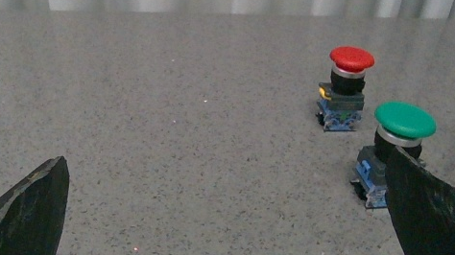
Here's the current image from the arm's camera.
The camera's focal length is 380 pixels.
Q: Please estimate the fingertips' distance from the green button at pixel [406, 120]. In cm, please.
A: 21.5cm
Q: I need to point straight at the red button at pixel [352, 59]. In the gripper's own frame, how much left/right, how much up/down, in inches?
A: right by 5.5in, then down by 3.1in
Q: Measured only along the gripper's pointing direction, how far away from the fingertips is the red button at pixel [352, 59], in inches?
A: 8.9in
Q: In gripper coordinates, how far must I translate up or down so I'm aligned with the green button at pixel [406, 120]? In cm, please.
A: down by 8.2cm
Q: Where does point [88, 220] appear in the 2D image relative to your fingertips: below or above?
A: below
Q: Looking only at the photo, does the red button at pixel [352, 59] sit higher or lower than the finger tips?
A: higher
